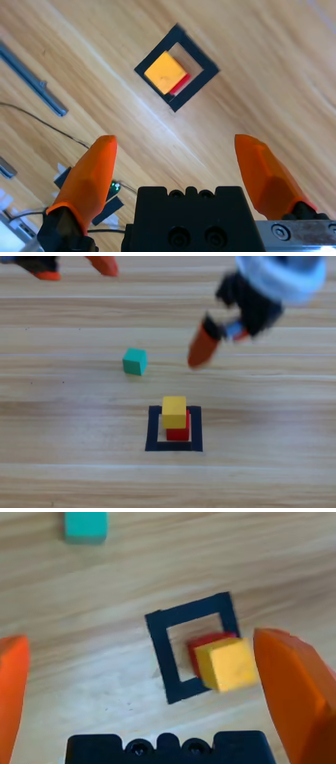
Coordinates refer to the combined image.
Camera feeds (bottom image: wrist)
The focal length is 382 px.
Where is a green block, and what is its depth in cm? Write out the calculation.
Position in the image: (86, 517)
Edge pixels: (64, 519), (107, 519)
Span in the image = 107 - 64 = 43 px
Real span ≈ 4.1 cm
Depth = focal length · real span / span in the image = 382 · 4.1 / 43 = 36.4 cm
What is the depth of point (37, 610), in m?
0.40
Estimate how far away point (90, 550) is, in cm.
40.4
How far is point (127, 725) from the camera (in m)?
0.41
